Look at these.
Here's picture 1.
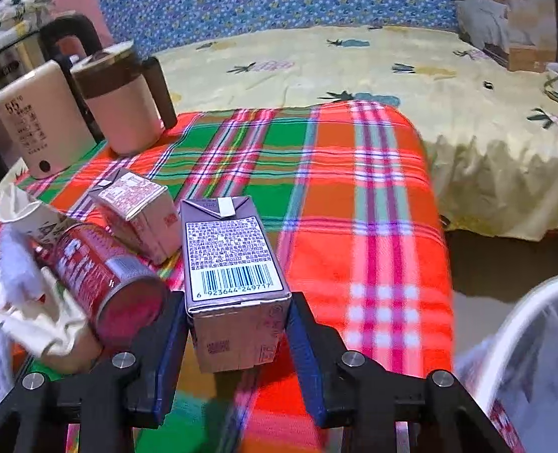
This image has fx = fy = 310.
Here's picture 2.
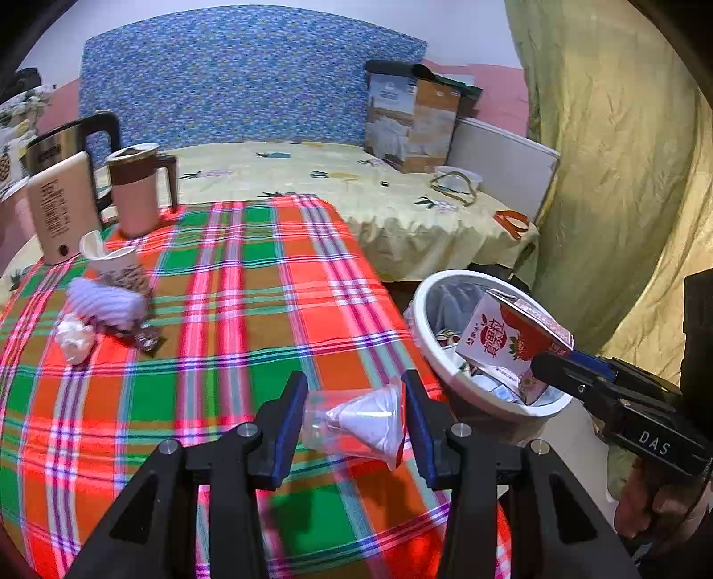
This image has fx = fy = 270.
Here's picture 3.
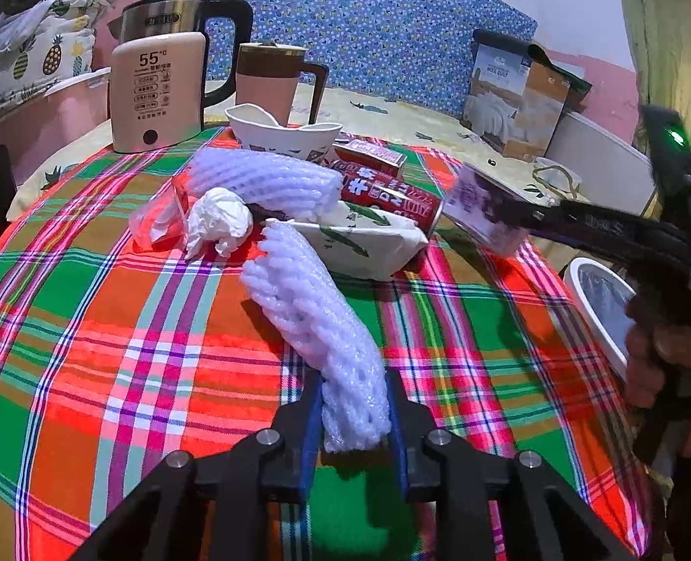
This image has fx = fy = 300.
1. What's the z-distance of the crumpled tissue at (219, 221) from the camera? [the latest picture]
16.4 cm.
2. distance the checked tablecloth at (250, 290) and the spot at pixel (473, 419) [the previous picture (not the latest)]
Just about 26.4 cm.
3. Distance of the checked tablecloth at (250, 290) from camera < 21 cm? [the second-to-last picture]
No
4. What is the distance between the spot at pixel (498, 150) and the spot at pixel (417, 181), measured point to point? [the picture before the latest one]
approx 45.4 cm
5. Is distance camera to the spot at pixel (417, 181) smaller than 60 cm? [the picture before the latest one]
No
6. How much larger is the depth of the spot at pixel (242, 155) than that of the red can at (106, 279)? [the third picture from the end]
16.2 cm behind.
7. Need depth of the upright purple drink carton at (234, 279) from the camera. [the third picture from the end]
Close to 11.1 cm.
